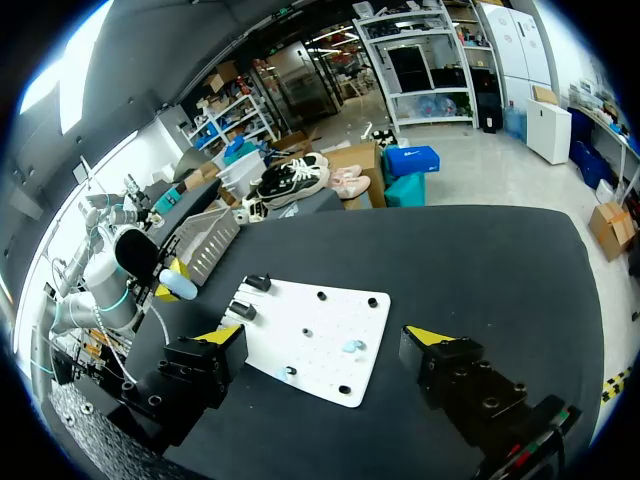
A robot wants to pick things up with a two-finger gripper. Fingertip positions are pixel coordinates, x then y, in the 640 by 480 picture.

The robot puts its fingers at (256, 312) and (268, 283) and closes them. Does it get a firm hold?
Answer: No

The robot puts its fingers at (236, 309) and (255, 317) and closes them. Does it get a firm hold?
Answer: No

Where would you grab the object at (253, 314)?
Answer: [[239, 327], [250, 299]]

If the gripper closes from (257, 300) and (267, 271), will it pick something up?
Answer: Yes

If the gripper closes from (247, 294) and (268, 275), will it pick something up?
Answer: Yes

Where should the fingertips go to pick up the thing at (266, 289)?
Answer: [[254, 301], [268, 270]]

